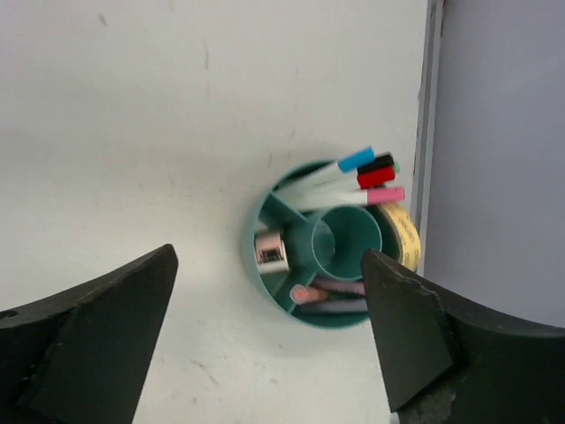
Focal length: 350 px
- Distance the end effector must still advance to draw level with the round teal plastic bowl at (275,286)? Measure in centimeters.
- 6.7 cm ahead.
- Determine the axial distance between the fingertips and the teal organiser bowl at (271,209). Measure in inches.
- That'd be 5.0 in.
